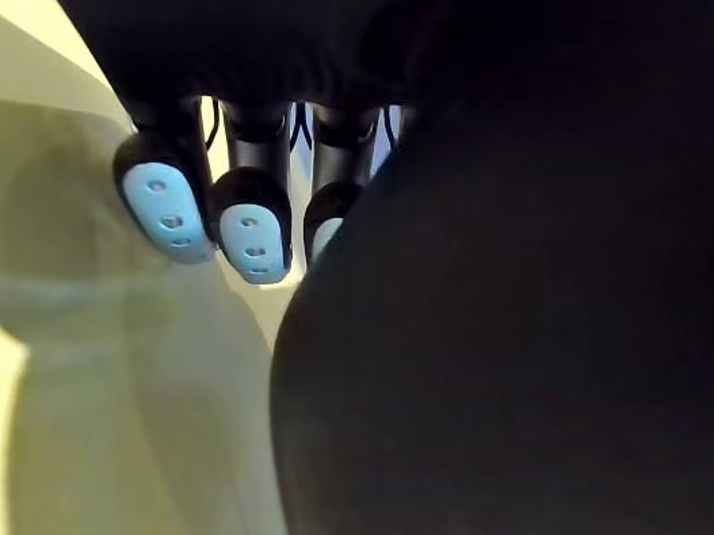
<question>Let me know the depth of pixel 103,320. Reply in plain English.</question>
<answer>Roughly 10.0 centimetres.</answer>
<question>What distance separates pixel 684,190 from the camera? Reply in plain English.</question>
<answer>About 4.3 centimetres.</answer>
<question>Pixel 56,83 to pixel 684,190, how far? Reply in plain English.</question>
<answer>Close to 12.8 centimetres.</answer>
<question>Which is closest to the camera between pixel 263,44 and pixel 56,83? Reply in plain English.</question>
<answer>That's pixel 263,44.</answer>
